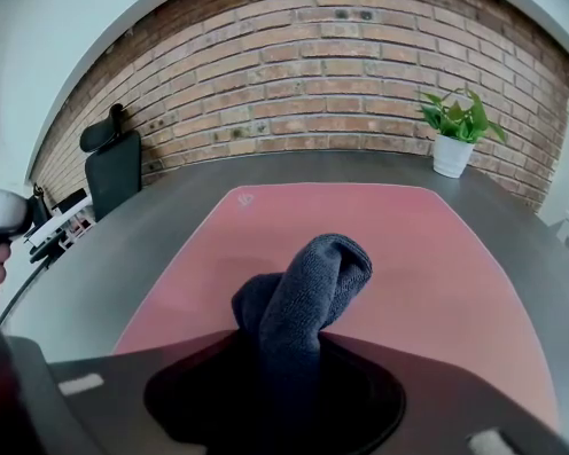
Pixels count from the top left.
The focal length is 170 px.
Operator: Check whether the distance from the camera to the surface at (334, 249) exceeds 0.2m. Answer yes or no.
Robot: No
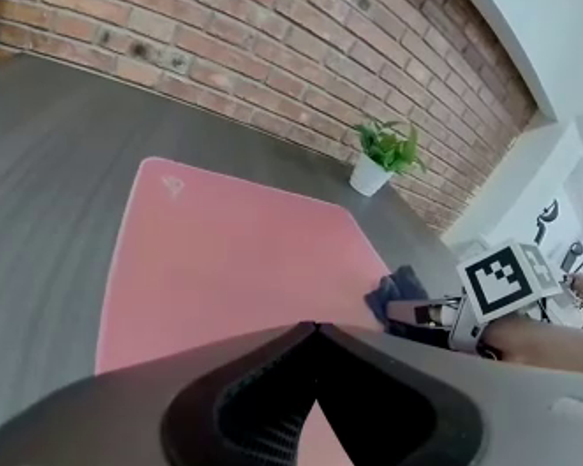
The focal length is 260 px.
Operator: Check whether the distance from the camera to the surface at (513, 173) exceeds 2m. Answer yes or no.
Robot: No
